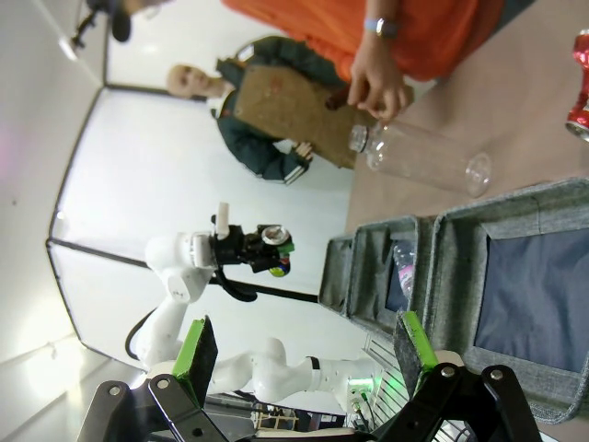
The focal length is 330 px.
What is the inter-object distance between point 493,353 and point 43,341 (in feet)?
7.803

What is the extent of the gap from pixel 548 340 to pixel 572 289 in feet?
0.214

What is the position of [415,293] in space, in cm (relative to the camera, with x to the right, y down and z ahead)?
(18.3, 10.0, 48.3)

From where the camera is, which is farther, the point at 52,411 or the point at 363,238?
the point at 52,411

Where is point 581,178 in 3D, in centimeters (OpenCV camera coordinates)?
(25.6, -4.4, 22.0)

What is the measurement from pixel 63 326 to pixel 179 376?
2482mm

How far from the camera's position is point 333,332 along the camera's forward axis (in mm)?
1508

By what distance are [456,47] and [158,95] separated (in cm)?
148.5

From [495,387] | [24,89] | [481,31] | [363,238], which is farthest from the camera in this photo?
[24,89]

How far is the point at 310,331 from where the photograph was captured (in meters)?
1.507

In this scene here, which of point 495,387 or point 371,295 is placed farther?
point 371,295

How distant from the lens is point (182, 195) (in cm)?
147.4

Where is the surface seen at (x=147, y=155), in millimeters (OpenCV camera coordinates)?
(-707, -348, 1486)

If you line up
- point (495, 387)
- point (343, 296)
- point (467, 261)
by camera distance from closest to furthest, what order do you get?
1. point (495, 387)
2. point (467, 261)
3. point (343, 296)

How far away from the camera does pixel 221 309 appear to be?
1.482 meters

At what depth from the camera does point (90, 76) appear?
1687 millimetres

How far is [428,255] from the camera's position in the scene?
0.490 meters

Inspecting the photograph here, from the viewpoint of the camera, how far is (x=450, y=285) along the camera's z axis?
0.445m

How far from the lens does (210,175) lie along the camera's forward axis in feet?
4.940

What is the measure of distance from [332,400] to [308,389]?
84.7 centimetres

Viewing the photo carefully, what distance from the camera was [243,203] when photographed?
1.500 metres

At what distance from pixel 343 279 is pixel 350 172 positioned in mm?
653
